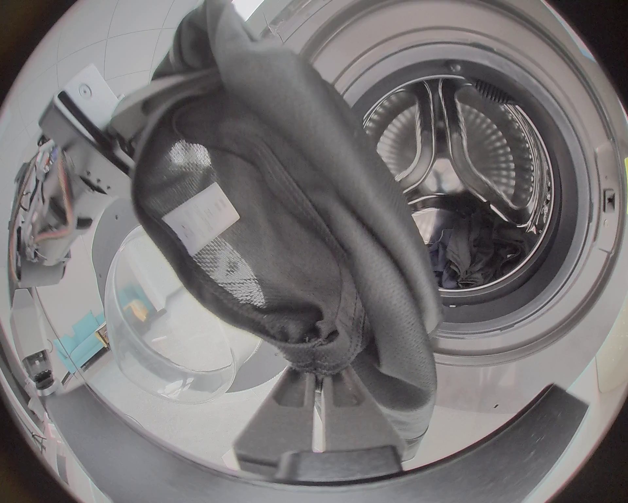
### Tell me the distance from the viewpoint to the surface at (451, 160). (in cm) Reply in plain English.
From the lens, the surface at (451, 160) is about 28.2cm away.

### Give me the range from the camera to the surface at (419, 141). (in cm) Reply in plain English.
The z-distance from the camera to the surface at (419, 141) is 31.2cm.

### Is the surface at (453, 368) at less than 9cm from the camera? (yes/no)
no

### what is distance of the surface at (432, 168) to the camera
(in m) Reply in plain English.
The estimated depth of the surface at (432, 168) from the camera is 0.315m.

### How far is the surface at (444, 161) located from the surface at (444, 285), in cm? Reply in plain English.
As the crow flies, the surface at (444, 161) to the surface at (444, 285) is 26.9cm.

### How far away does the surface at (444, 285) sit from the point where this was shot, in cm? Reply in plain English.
The camera is separated from the surface at (444, 285) by 27.0cm.

